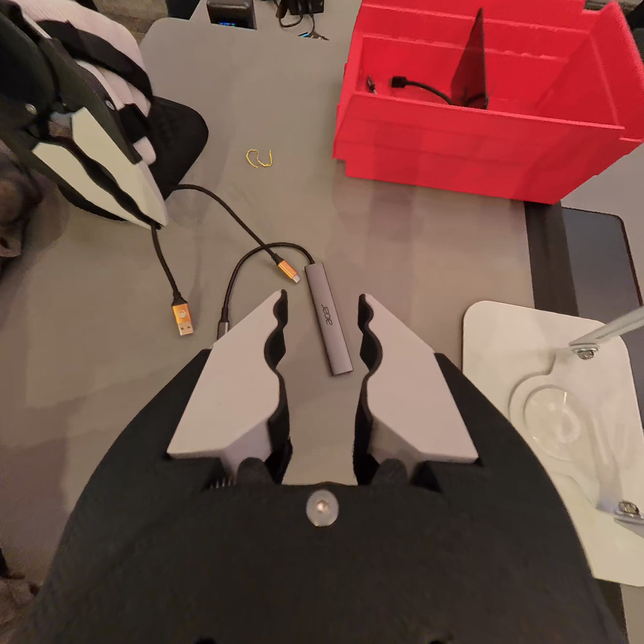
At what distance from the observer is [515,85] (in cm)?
37.9

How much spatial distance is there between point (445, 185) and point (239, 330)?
0.342 metres

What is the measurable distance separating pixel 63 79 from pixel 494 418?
0.305 metres

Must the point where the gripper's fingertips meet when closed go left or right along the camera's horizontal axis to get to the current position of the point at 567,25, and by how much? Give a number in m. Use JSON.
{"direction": "right", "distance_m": 0.294}

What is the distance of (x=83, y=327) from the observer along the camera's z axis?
271 mm

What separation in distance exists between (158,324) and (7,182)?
0.746ft

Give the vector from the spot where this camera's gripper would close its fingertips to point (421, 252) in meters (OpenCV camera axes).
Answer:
(0.115, -0.065, 0.160)

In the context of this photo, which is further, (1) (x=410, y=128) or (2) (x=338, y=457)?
(1) (x=410, y=128)

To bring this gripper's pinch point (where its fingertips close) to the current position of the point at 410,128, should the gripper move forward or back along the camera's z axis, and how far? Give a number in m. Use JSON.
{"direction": "forward", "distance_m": 0.115}

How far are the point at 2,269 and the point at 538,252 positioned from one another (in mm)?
594

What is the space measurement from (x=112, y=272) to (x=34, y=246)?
0.096m

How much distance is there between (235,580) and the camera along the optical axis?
0.135 feet

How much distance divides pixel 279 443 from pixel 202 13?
821mm

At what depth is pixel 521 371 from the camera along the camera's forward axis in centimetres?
26.7

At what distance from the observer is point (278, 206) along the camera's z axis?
32.7cm

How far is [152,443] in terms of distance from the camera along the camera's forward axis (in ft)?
0.209

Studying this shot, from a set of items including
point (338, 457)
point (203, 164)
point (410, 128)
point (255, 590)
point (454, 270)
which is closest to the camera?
point (255, 590)

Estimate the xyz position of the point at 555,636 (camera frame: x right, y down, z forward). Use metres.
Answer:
(0.032, 0.043, 0.037)

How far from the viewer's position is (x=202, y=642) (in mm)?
36

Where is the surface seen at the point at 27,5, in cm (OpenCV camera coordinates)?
(-19.1, -20.5, 17.5)

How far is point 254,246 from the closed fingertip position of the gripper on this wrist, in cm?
18.8

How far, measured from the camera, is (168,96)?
380mm

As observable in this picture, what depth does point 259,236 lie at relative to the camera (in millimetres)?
312

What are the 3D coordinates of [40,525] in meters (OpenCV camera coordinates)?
(-0.226, 0.163, 0.217)

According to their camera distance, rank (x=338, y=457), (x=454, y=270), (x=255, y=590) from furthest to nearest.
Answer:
(x=454, y=270), (x=338, y=457), (x=255, y=590)

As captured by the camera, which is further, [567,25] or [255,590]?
[567,25]

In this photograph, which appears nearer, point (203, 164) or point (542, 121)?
point (542, 121)
